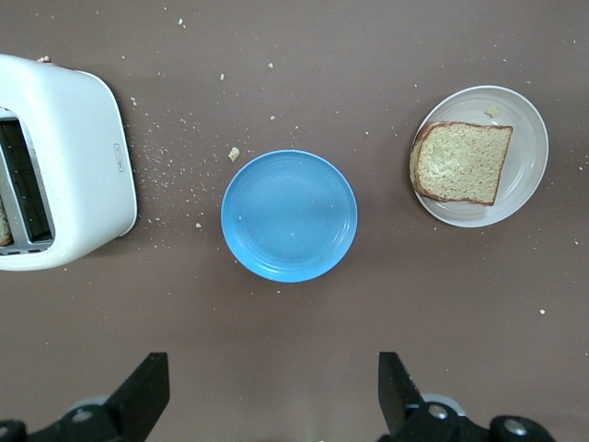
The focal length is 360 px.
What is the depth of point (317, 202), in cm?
52.9
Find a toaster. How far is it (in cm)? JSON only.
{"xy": [68, 195], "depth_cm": 37.1}
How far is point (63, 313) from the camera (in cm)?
57.8
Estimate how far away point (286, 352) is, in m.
0.60
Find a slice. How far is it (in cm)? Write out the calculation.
Pixel: (456, 160)
Opposite edges: (456, 201), (463, 122)
Apparent size = √((463 − 456)² + (201 − 122)²) = 79 px
Real size ≈ 10.7 cm
Distance = focal length × real size / apparent size = 360 × 10.7 / 79 = 48.8 cm
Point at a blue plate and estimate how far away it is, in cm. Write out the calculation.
Pixel: (289, 211)
Opposite edges: (221, 216), (356, 216)
Apparent size = 356 − 221 = 135 px
Real size ≈ 19.7 cm
Distance = focal length × real size / apparent size = 360 × 19.7 / 135 = 52.5 cm
